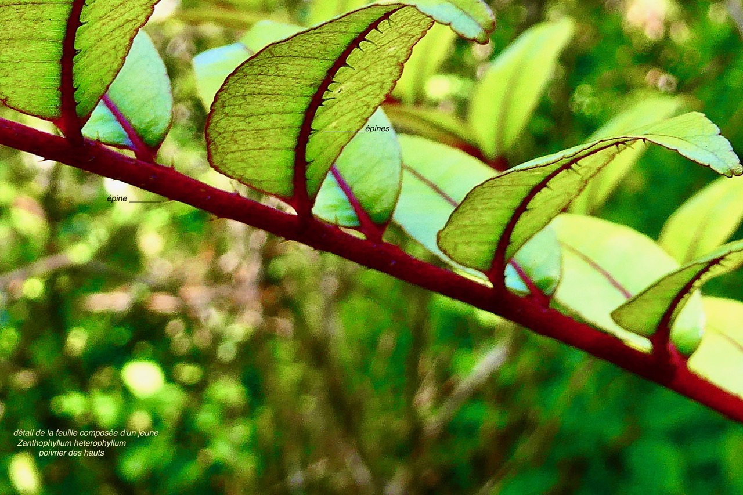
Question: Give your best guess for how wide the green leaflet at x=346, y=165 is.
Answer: about 0.6 inches

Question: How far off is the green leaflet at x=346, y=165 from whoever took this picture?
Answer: about 5.2 inches

